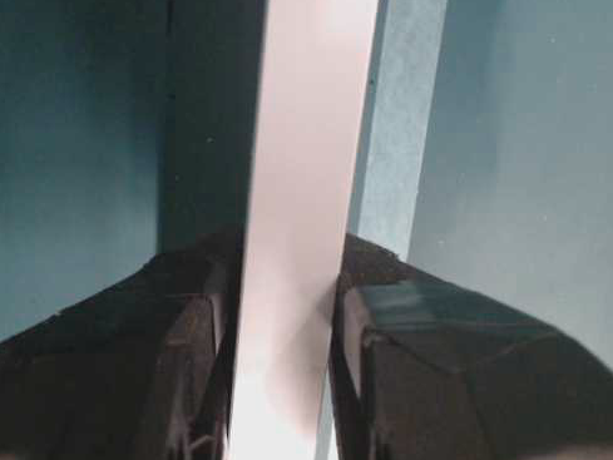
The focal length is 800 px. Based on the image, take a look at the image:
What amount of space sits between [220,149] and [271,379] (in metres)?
0.057

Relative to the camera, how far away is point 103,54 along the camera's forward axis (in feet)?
0.524

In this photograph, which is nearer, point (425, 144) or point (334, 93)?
point (334, 93)

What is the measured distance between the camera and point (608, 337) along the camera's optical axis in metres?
0.192

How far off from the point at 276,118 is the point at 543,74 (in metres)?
0.079

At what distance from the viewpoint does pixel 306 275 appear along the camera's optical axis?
0.123m

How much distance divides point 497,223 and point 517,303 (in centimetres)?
2.1

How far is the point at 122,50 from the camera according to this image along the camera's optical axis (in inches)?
6.28

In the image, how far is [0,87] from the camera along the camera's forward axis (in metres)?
0.161

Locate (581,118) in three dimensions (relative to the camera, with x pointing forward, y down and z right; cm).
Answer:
(17.2, -2.4, 5.9)

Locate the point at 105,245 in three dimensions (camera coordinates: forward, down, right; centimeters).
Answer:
(17.4, 0.3, -4.4)

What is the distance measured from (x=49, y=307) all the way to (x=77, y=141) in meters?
0.040

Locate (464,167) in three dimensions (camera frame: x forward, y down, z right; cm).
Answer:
(17.5, -1.4, 3.4)

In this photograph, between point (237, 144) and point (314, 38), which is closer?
point (314, 38)

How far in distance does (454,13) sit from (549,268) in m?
0.063

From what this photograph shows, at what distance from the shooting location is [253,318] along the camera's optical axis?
12.5 cm

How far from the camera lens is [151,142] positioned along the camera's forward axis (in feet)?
0.547

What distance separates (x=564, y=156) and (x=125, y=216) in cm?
9.6

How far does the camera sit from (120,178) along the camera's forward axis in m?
0.169

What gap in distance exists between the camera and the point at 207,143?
0.546ft
